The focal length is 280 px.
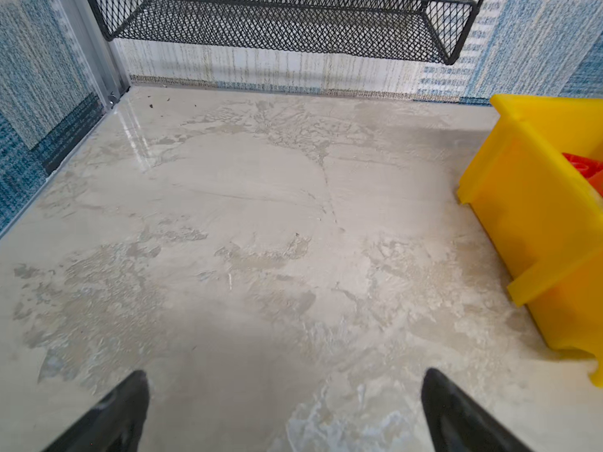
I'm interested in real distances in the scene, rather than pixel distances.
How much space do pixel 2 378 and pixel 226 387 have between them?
0.417 ft

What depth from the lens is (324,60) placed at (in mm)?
380

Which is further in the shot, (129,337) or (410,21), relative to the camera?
(410,21)

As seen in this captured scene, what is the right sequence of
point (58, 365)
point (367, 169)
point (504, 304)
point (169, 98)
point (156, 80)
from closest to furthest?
point (58, 365), point (504, 304), point (367, 169), point (169, 98), point (156, 80)

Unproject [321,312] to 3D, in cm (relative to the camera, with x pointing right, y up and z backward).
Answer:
(1.2, -5.4, -18.7)

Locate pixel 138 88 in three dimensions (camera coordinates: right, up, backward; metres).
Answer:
(-0.218, 0.171, -0.353)

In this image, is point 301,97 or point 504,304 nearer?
point 504,304

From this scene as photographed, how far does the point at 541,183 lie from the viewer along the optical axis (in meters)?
0.179

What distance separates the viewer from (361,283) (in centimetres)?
20.3

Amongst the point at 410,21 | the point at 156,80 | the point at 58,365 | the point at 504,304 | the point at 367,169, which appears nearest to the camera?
the point at 58,365

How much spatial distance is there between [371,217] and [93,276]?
219 mm

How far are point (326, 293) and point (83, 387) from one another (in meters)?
0.153

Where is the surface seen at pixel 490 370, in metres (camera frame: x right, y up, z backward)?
(0.112, -0.081, -0.174)

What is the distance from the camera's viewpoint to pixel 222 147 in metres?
0.289

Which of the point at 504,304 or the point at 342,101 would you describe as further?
the point at 342,101

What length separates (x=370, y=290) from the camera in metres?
0.200

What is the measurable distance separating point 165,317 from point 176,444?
0.066 m

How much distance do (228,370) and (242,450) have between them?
37 millimetres

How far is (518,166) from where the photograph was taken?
0.197 m

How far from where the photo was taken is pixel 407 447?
14.7 centimetres

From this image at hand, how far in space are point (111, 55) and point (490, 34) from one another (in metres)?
0.500

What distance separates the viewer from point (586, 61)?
38.4cm

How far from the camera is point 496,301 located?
20.2cm
